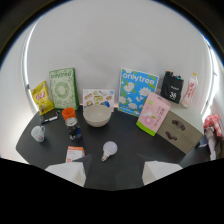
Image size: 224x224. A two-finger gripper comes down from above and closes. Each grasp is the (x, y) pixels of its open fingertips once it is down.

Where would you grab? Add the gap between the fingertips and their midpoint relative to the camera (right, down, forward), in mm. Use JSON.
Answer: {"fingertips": [[65, 129], [81, 124]], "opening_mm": 78, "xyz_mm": [-171, 63, 354]}

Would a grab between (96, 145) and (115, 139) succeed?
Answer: No

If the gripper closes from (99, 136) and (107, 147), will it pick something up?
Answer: No

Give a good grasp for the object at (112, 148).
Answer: [[104, 143], [114, 158]]

